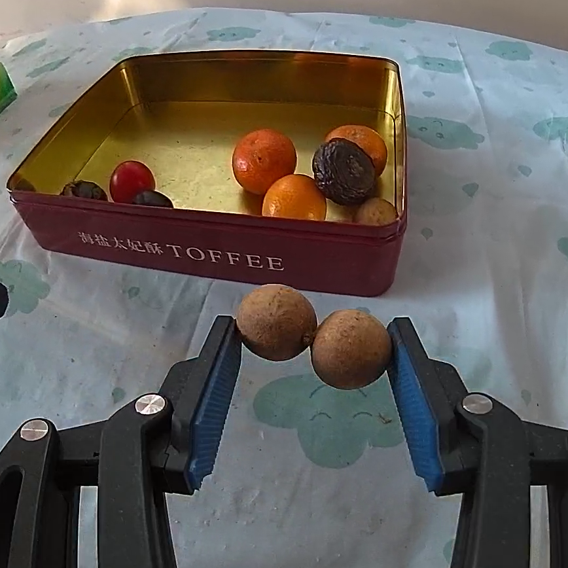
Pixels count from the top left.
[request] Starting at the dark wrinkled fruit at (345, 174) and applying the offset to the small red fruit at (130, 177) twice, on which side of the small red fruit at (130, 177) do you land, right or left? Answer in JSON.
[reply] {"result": "left"}
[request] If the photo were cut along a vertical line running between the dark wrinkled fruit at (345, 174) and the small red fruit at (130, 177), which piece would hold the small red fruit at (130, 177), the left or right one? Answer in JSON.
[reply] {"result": "left"}
